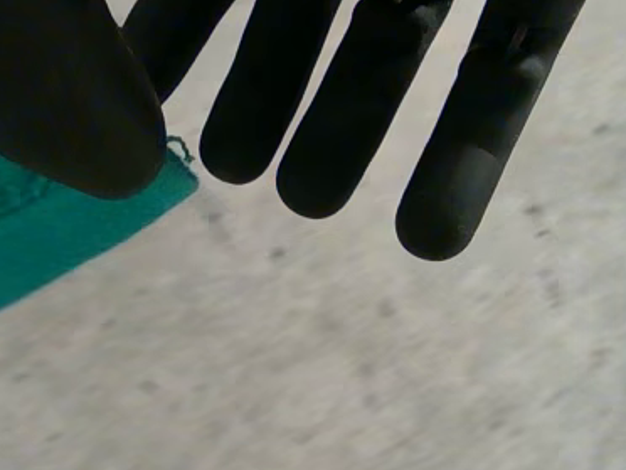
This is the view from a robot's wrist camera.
In this photo, of the spot at x=74, y=336 and the spot at x=443, y=346, the more distant one is the spot at x=443, y=346.
The range from the camera to the spot at x=441, y=39 is 679 mm.
The Euclidean distance from the spot at x=74, y=336 to the spot at x=381, y=373 measures 259 mm.
The real-world distance between the spot at x=212, y=347 and the spot at x=443, y=346 is approximately 209 mm.
The estimated distance from the spot at x=441, y=39 to the spot at x=58, y=416 is 501 mm.
From the viewpoint of this photo, the spot at x=58, y=416 is 478 mm away.
The camera's distance to the spot at x=236, y=327 comes out to 543 mm.
